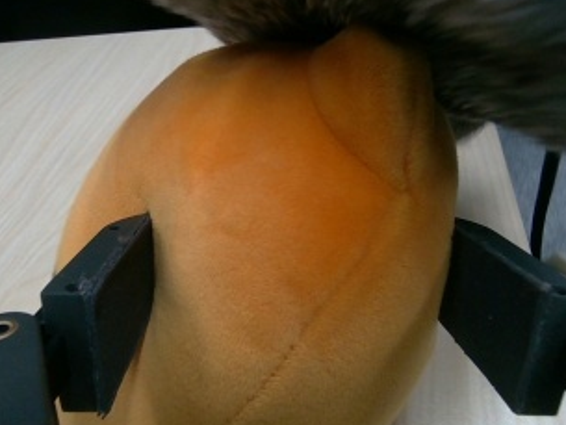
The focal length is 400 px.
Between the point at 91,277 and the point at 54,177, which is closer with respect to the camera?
the point at 91,277

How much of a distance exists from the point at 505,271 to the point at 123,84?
1.195ft

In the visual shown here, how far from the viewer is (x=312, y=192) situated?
75 mm

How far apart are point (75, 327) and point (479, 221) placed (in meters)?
0.196

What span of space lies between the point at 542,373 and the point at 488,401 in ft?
0.308

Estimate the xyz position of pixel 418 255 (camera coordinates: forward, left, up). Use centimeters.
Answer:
(7.8, -2.5, -0.8)

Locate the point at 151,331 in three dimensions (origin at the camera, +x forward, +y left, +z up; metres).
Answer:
(0.084, 0.028, -0.025)

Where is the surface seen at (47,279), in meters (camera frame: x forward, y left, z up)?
(0.211, 0.129, -0.037)

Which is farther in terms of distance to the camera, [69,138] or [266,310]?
[69,138]

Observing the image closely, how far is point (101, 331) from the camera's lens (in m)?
0.064

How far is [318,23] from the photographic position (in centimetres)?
8.6

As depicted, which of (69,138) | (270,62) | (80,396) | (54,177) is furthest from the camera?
(69,138)

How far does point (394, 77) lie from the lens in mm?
74

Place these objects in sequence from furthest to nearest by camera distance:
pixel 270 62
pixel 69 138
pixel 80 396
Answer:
1. pixel 69 138
2. pixel 270 62
3. pixel 80 396

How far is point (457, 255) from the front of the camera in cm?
8.9

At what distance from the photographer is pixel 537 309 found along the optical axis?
0.226 feet

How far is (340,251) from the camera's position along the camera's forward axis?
74mm

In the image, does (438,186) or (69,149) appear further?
(69,149)

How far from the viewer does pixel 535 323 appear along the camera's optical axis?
6.9 centimetres

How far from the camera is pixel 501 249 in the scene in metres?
0.081

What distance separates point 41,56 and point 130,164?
45.0 cm

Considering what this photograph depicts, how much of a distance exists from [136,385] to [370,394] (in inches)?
1.92

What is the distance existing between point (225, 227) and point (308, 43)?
0.044 m
